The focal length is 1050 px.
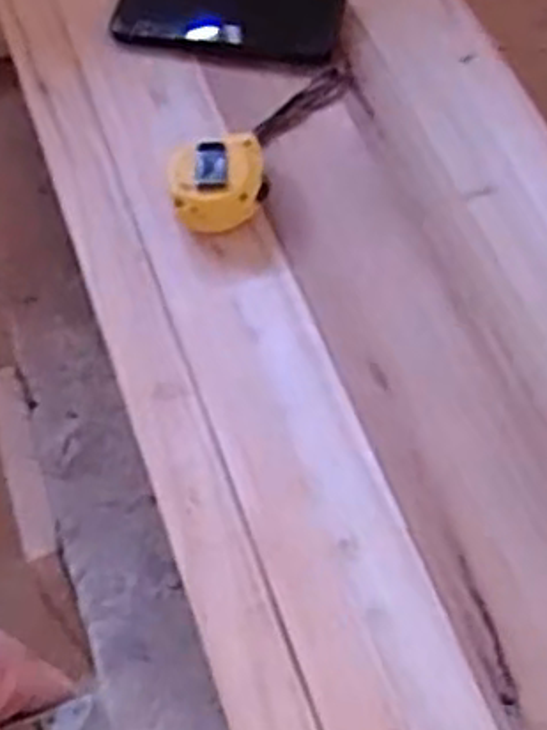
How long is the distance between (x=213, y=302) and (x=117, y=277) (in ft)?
0.22

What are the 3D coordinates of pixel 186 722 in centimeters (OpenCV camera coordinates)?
(-4.9, 20.3, 59.5)

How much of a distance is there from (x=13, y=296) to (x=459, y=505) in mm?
394

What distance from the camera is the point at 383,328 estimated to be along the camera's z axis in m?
0.61

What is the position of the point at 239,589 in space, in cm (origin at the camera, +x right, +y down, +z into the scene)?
(-1.7, 11.4, 53.3)

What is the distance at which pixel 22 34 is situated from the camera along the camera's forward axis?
2.537ft

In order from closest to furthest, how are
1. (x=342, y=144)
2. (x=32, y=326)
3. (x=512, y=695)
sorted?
(x=512, y=695) → (x=342, y=144) → (x=32, y=326)

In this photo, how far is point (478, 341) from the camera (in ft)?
1.98

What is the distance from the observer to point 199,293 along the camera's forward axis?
636 millimetres

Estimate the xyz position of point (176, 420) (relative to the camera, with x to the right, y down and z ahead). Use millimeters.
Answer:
(-54, 32, 591)

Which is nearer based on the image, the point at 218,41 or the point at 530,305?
the point at 530,305

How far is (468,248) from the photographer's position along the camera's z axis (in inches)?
25.00

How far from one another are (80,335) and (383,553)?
30.6 centimetres

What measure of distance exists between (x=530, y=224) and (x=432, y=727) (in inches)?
12.33

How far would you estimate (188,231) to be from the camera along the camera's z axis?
0.66 metres

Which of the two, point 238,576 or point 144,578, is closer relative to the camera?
point 238,576

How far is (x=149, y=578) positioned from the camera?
642 mm

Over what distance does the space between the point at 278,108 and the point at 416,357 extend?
22.8 centimetres

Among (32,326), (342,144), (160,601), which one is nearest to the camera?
(160,601)

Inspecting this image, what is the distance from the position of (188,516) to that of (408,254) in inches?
8.12

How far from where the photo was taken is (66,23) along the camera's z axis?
0.81 m

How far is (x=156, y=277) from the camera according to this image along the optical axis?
2.131 feet

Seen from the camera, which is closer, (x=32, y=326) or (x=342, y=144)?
(x=342, y=144)
